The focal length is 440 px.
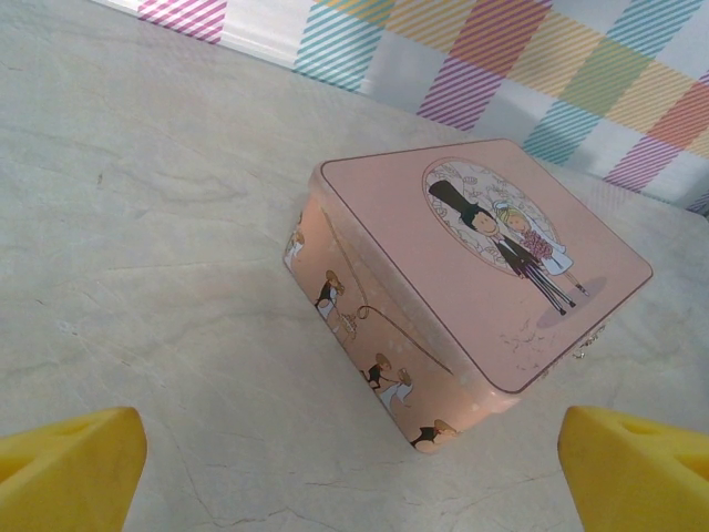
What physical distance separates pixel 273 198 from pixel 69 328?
0.181m

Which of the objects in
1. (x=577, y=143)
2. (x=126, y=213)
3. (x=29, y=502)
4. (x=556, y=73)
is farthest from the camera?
(x=577, y=143)

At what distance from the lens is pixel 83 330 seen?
23.8cm

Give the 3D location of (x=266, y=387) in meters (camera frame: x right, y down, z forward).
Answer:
(-0.048, 0.071, 0.258)

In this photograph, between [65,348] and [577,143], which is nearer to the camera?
[65,348]

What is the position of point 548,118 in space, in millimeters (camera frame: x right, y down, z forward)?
(285, -212, 614)

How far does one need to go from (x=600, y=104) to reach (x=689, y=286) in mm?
273

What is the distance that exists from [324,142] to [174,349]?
10.85 inches

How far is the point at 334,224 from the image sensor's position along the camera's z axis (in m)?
0.266

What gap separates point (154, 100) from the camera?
38.8 cm

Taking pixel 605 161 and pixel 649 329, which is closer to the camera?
pixel 649 329

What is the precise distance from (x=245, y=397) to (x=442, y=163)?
217mm

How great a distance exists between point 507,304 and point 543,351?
0.107 feet

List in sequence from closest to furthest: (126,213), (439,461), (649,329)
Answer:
1. (439,461)
2. (126,213)
3. (649,329)

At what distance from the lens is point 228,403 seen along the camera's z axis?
0.243 metres

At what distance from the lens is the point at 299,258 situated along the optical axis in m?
0.307

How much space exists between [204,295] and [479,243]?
0.181 meters

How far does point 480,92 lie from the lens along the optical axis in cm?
57.4

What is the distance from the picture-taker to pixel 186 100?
0.407m

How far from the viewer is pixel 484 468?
27.8 cm

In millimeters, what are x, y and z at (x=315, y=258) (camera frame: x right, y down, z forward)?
(-22, -6, 292)

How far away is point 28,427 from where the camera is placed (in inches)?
7.90

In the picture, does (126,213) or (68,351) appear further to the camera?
(126,213)
